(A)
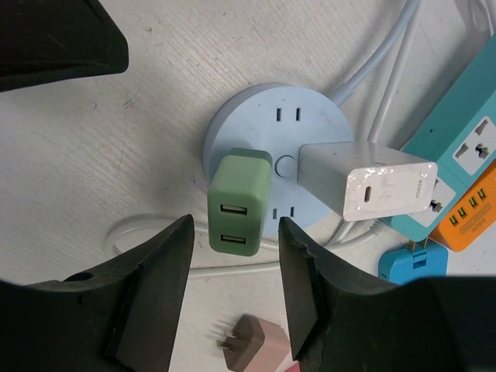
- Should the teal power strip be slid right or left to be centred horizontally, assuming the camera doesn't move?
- left
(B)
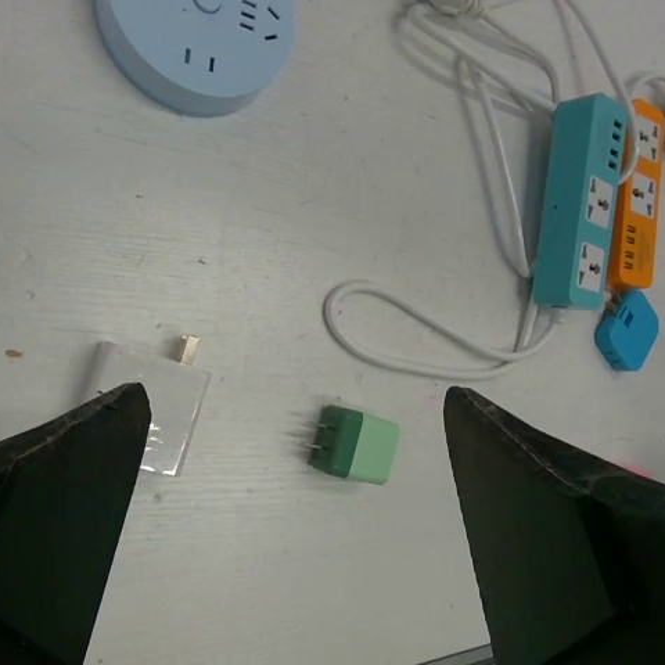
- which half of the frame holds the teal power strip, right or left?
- right
